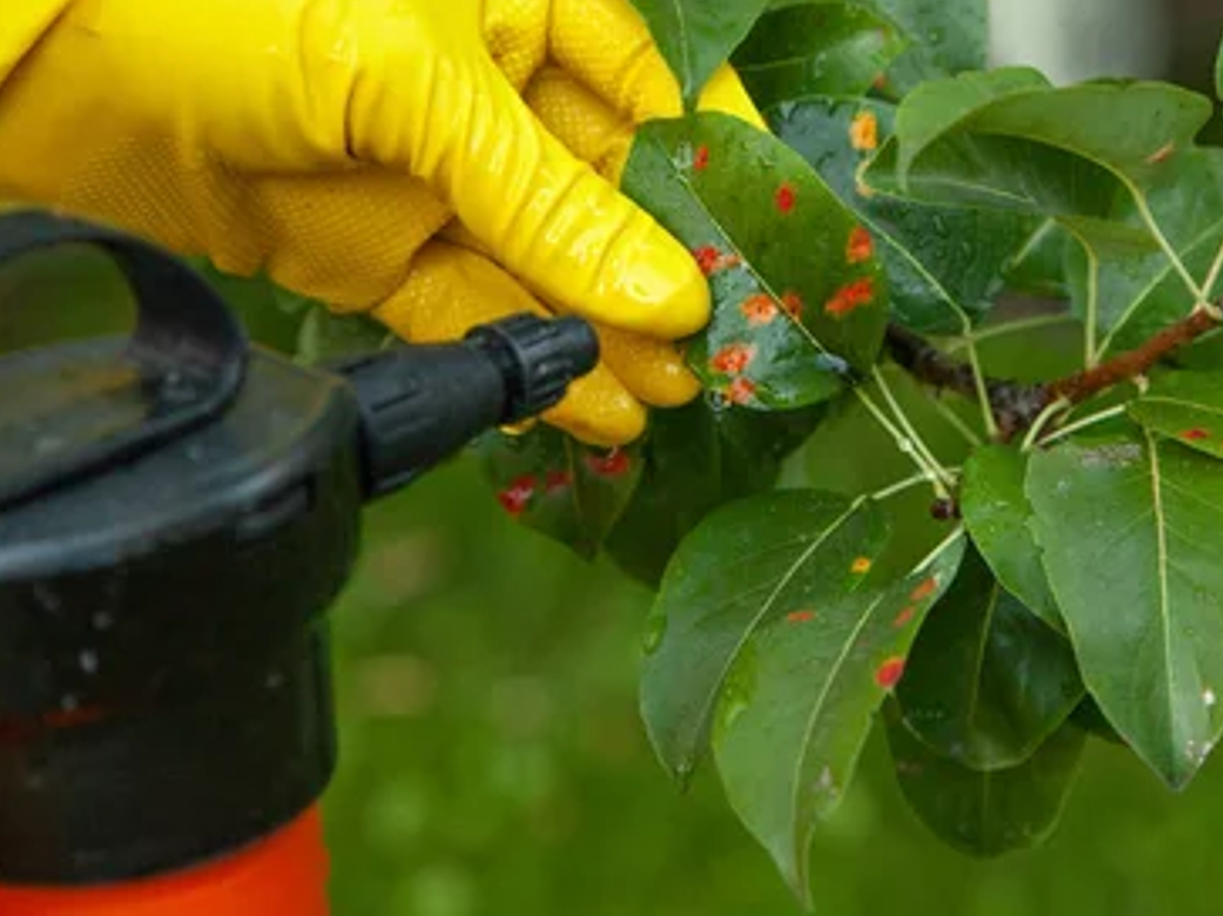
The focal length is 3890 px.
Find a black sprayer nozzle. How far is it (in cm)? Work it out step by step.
Location: (459, 392)
Opposite edges: (362, 436), (591, 331)
Size in pixels = sqrt((591 - 362)^2 + (436 - 331)^2) = 252 px
Physical size ≈ 4.8 cm
Distance from the camera = focal length * physical size / size in pixels = 3890 * 4.8 / 252 = 74.1 cm
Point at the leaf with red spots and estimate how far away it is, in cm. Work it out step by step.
Location: (820, 705)
Opposite edges: (749, 830), (955, 537)
Size in pixels = sqrt((955 - 749)^2 + (830 - 537)^2) = 358 px
Physical size ≈ 7.2 cm
Distance from the camera = focal length * physical size / size in pixels = 3890 * 7.2 / 358 = 78.2 cm
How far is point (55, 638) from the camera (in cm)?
68.1
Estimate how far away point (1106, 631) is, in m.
0.772
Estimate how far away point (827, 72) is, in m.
0.881
